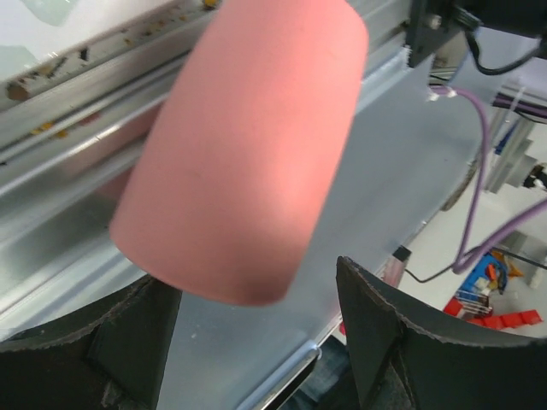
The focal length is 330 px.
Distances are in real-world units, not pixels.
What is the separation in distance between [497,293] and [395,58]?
8.334 feet

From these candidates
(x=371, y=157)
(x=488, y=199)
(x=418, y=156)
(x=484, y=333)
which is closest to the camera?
(x=484, y=333)

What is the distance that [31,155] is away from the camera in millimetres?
114

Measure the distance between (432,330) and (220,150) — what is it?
0.237ft

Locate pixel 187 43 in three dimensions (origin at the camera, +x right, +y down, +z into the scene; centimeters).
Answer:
(-3.7, -6.7, 13.5)

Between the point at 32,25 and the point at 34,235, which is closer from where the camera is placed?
the point at 32,25

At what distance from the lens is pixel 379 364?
3.61 inches

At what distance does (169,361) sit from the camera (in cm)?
25.4

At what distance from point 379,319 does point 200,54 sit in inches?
3.84

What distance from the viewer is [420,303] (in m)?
0.093

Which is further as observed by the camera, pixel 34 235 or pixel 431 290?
pixel 431 290

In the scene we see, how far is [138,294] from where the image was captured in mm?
101

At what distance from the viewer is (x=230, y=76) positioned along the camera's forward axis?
0.329 feet

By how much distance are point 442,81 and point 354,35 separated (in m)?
0.286

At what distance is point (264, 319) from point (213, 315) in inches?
3.80

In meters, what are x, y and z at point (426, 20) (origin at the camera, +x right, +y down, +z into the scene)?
(0.109, -0.138, 0.243)

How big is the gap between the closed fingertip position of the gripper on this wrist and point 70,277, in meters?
0.086

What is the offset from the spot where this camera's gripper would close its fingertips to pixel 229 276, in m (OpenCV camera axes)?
(-0.007, -0.003, -0.044)

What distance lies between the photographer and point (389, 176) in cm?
39.2

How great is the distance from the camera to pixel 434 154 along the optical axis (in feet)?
1.587

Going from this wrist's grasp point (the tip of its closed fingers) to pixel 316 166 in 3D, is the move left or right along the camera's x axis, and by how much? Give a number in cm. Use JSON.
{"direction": "right", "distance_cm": 2.1}

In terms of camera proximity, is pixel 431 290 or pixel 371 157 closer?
pixel 371 157

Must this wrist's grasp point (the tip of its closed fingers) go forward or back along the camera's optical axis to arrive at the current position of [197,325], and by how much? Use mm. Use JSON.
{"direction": "forward", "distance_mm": 106}

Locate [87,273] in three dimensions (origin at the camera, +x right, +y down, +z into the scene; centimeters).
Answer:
(-9.0, 3.1, 15.5)

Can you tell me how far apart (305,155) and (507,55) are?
1.664ft

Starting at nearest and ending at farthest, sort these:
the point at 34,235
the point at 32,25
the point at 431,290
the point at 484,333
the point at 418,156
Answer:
1. the point at 484,333
2. the point at 32,25
3. the point at 34,235
4. the point at 418,156
5. the point at 431,290

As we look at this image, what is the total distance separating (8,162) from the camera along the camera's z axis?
111mm
